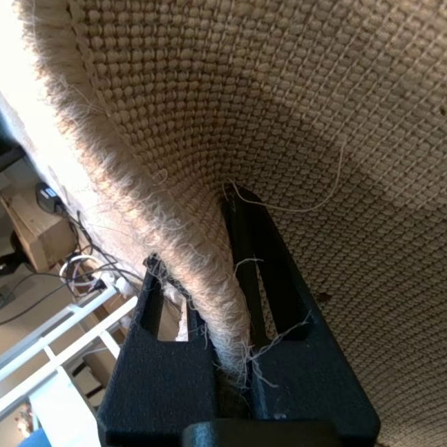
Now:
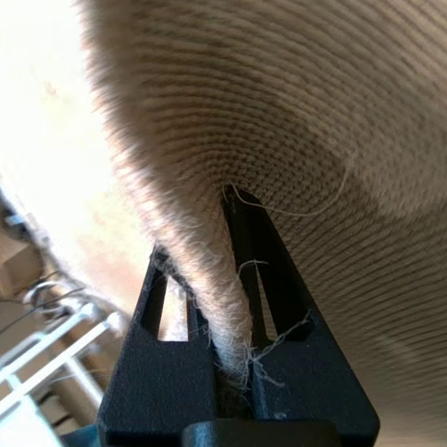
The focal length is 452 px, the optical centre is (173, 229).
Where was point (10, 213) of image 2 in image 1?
[44, 185]
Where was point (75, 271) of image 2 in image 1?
[107, 245]
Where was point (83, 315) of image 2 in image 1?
[116, 289]
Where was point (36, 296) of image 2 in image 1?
[70, 269]
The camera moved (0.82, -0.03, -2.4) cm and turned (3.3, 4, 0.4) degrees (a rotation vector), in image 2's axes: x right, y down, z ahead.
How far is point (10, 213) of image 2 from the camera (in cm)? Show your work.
In image 1: (44, 185)
Lens distortion: small
Without the rotation = (44, 185) rotated by (-3.3, -4, -0.4) degrees = (9, 211)
Shift in y = 211 − 213 = -2 px, too small to triangulate
Depth by eye ≈ 136.4 cm
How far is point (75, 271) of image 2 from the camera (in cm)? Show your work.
In image 1: (107, 245)
Lens distortion: small
Without the rotation = (107, 245) rotated by (-3.3, -4, -0.4) degrees = (74, 272)
Shift in x = 74 − 75 = -1 px, too small to triangulate
Depth by eye ≈ 114.3 cm
